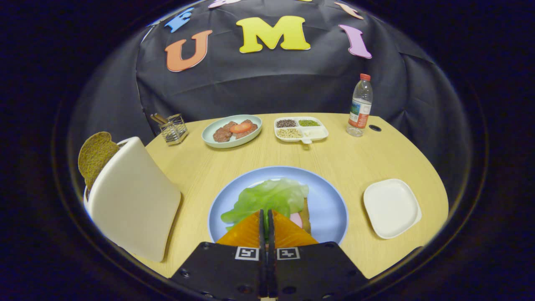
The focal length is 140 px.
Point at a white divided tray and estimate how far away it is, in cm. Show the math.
Pixel: (301, 128)
Opposite edges: (274, 130), (327, 130)
Size in pixels = 327 - 274 = 53 px
True size ~ 16.8 cm
Distance = focal length * true size / size in pixels = 140 * 16.8 / 53 = 44.4 cm
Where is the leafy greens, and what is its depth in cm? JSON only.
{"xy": [269, 198], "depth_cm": 18.1}
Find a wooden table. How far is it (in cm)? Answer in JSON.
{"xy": [351, 154], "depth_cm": 31.0}
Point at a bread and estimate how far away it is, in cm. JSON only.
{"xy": [306, 215], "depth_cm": 16.7}
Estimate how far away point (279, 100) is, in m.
0.647
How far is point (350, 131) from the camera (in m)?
0.382
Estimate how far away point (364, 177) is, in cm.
23.9
